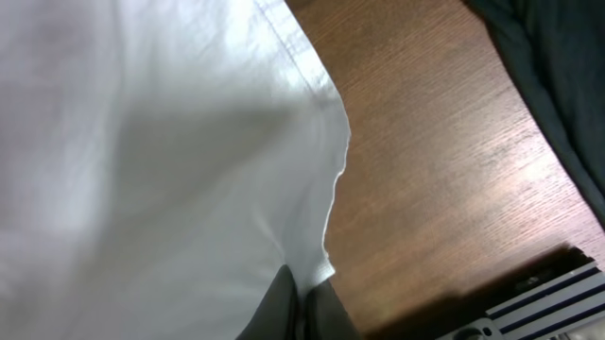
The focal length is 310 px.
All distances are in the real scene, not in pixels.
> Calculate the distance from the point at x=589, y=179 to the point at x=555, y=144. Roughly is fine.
44 mm.
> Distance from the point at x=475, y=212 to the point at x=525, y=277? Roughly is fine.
86 mm.
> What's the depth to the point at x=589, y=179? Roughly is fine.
262 mm.
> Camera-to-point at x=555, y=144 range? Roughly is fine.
258 mm.
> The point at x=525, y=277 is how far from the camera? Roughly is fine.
295 mm.
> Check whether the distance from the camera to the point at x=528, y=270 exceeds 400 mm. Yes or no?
No.
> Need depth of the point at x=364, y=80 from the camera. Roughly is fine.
261 mm.
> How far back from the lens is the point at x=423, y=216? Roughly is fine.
291 mm.
